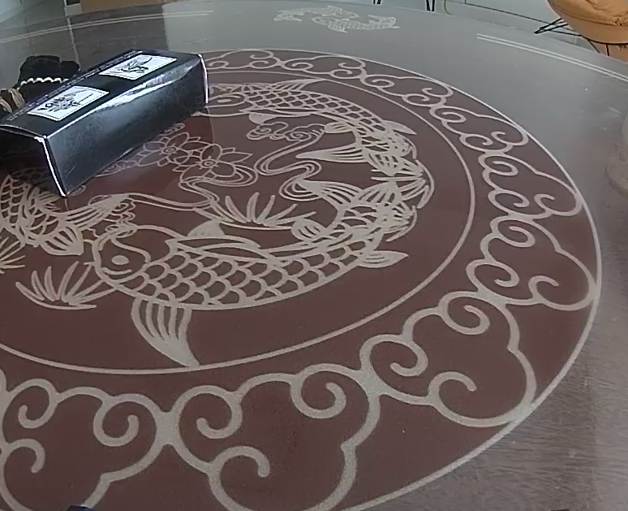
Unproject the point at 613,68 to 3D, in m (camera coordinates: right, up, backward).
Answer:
(0.282, 0.198, -0.400)

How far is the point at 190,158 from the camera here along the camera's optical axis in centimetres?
23.0

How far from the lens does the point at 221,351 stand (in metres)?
0.14

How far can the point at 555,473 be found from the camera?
11.3 cm

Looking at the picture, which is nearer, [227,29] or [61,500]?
[61,500]

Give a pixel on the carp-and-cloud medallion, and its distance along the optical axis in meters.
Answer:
[227, 266], 0.172 meters

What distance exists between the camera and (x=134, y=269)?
0.567ft

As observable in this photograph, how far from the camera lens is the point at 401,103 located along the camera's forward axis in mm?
277

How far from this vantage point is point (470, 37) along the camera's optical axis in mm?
403

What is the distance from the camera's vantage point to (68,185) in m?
0.21

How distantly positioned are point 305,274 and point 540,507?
0.10 metres

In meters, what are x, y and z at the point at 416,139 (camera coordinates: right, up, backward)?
(0.050, 0.059, -0.243)

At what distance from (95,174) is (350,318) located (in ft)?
0.48

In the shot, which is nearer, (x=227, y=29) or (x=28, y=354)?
(x=28, y=354)

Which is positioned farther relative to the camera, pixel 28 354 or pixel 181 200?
pixel 181 200

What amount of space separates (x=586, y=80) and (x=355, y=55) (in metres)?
0.19

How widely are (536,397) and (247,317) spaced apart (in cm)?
9.1

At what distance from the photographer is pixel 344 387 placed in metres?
0.14
